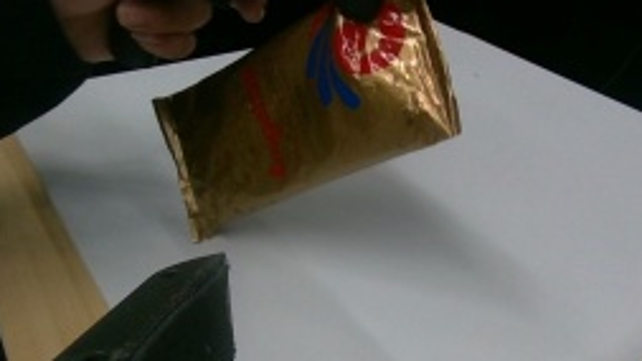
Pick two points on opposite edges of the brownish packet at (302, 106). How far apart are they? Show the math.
Real size ≈ 8.7 cm
Endpoints: (274, 36), (332, 177)
Apparent size = √((332 - 274)² + (177 - 36)²) = 152 px
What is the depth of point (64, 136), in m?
0.447
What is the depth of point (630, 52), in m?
1.496
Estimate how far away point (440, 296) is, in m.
0.328
